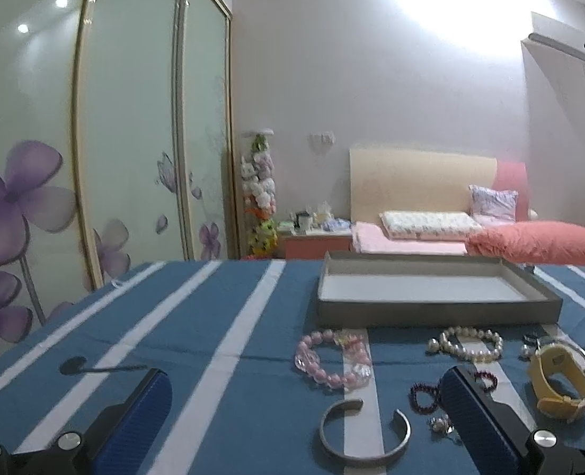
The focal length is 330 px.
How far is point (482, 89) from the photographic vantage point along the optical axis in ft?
6.770

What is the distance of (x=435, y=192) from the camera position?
2218 millimetres

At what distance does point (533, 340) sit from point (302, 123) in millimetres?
2260

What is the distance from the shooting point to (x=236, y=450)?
0.186 m

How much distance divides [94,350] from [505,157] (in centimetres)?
276.4

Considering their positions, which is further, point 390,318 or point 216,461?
point 390,318

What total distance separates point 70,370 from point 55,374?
0.065ft

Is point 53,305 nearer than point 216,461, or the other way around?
point 216,461

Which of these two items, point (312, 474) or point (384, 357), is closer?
point (312, 474)

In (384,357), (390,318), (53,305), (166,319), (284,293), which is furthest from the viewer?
(53,305)

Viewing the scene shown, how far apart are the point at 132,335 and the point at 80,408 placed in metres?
0.137

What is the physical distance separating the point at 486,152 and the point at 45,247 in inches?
106.42

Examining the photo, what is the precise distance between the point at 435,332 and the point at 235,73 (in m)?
2.478

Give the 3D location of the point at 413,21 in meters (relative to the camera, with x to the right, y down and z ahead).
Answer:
(0.899, -1.745, 2.026)

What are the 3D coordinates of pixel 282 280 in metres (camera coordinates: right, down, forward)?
(-0.017, 0.068, 0.518)

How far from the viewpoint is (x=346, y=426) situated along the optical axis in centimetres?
20.5

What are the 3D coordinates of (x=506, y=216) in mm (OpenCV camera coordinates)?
(1564, -202, 2024)

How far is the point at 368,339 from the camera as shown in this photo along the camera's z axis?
32.7cm

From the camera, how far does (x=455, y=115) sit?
214.6 centimetres

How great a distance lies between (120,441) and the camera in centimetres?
6.3

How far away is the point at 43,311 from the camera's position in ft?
2.168

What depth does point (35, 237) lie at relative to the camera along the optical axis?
0.656 metres

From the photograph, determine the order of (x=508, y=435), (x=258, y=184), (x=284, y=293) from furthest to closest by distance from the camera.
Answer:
(x=258, y=184) > (x=284, y=293) > (x=508, y=435)
